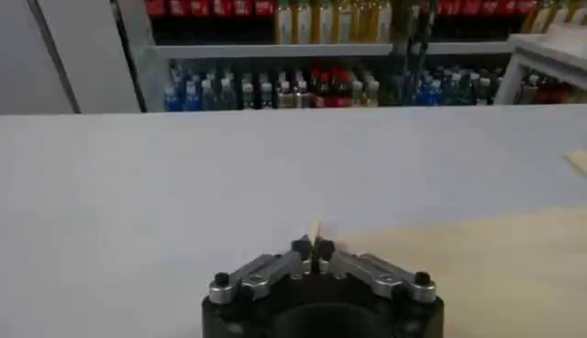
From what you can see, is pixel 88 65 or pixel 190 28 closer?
pixel 190 28

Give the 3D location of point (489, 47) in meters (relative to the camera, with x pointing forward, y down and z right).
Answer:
(1.176, -0.492, 0.765)

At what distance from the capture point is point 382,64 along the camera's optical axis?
1.21m

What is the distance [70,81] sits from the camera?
1.65 metres

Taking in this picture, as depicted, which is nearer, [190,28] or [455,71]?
[190,28]

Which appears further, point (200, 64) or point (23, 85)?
point (23, 85)

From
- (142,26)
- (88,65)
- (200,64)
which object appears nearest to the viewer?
(142,26)

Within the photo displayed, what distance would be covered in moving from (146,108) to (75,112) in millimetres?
1031

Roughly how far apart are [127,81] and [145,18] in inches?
32.26

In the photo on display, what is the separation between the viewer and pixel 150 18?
39.18 inches

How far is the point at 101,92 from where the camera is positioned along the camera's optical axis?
1720 millimetres

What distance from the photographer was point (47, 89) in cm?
167.2

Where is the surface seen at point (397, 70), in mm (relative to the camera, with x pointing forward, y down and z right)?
(1139, -387, 390)

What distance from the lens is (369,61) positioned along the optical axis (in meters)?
1.20

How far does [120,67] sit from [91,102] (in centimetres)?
29.3

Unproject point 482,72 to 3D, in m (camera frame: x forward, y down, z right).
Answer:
(1.233, -0.413, 0.774)

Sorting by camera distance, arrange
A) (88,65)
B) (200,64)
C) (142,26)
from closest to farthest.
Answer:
(142,26), (200,64), (88,65)

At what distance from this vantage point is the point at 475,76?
1.23 metres

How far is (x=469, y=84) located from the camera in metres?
1.26

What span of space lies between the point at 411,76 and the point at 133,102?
60.42 inches

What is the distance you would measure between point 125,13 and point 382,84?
0.95 m

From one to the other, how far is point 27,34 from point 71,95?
0.32 meters

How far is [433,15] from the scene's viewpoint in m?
1.00
